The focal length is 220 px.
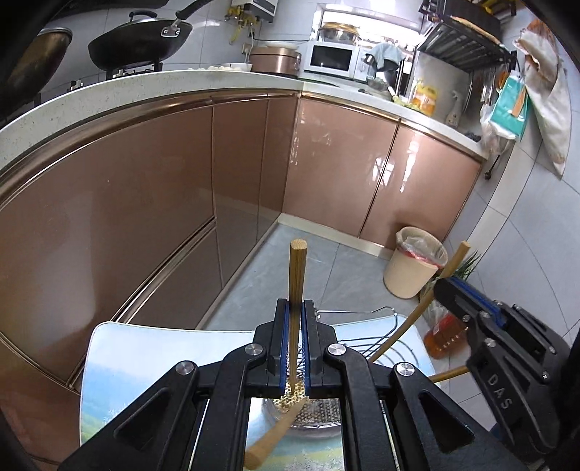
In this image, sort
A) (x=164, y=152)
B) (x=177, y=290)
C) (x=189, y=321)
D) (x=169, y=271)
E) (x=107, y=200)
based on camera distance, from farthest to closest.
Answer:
(x=189, y=321), (x=177, y=290), (x=169, y=271), (x=164, y=152), (x=107, y=200)

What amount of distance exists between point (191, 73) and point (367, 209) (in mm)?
961

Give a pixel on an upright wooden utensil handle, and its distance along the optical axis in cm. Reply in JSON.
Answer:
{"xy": [298, 268], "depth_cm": 11.3}

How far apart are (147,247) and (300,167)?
0.840 metres

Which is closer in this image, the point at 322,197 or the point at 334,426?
the point at 334,426

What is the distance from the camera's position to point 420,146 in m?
0.781

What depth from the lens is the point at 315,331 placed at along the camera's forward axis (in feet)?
0.308

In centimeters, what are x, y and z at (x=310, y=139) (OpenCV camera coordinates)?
(7.5, -49.3, 93.8)

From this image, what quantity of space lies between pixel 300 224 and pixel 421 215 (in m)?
0.659

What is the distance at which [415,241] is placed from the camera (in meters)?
0.949

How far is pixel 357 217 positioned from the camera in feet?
3.635

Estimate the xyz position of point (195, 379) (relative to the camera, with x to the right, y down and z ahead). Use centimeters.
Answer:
(-3.5, 4.7, 6.3)

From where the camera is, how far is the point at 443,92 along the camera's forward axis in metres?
0.893

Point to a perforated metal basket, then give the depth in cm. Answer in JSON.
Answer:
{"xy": [319, 417], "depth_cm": 22.3}

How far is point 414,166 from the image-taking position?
2.771ft

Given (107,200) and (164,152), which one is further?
(164,152)

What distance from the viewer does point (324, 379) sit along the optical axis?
71mm

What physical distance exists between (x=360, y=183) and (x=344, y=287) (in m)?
0.493

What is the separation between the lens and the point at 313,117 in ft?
2.852
